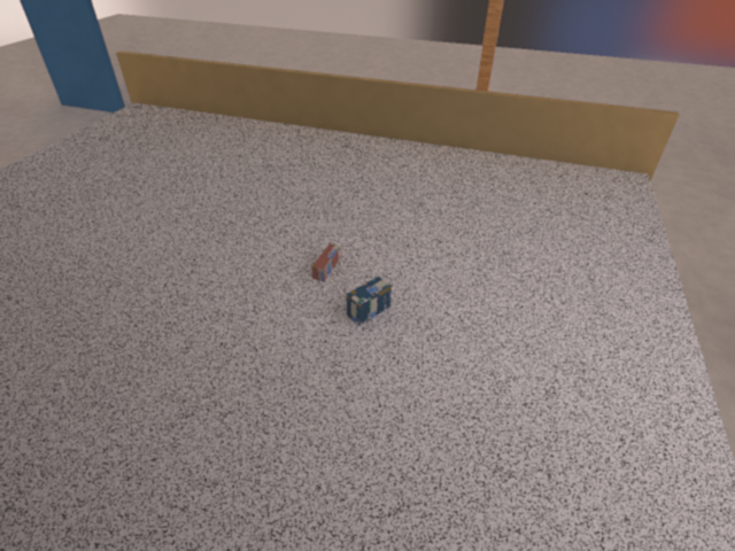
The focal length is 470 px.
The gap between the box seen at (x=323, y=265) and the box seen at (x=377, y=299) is 89 millimetres.
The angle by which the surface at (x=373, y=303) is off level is 89 degrees.
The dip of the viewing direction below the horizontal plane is 39 degrees.
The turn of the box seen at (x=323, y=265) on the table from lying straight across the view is 69 degrees.
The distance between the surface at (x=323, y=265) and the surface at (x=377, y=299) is 128 millimetres.
